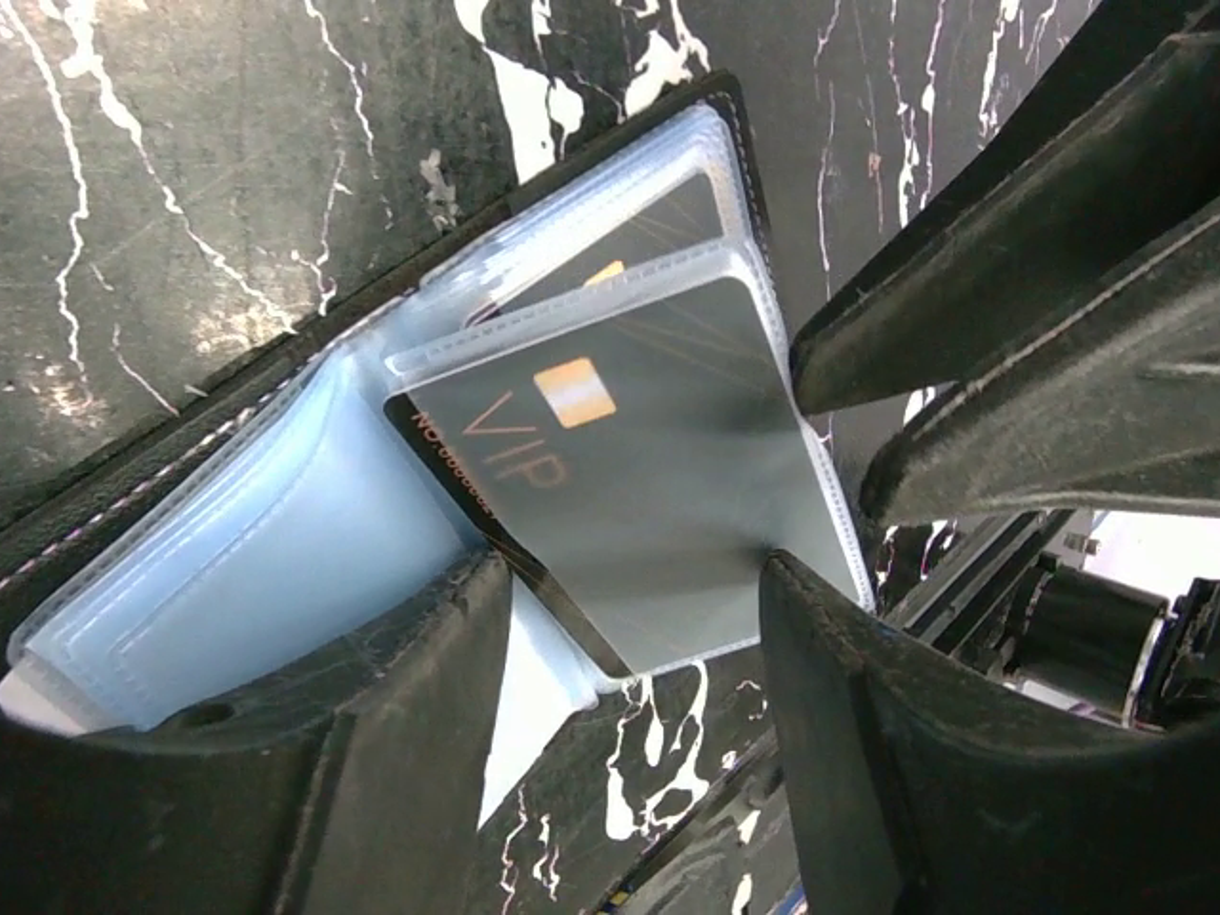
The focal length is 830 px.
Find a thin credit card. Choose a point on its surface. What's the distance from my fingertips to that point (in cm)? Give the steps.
Where the fingertips would meet: at (629, 563), depth: about 14.9 cm
Thin credit card: at (614, 447), depth: about 12.5 cm
Ahead = object depth - fingertip depth = 12.5 - 14.9 = -2.4 cm
Right of the fingertips: about -0.2 cm
Down from the fingertips: about -2.0 cm
Distance = sqrt(ahead^2 + right^2 + down^2) = sqrt((-2.4)^2 + (-0.2)^2 + (-2.0)^2) = 3.1 cm
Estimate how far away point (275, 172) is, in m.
0.107
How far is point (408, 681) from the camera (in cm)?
8.9
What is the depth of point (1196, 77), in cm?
10.8
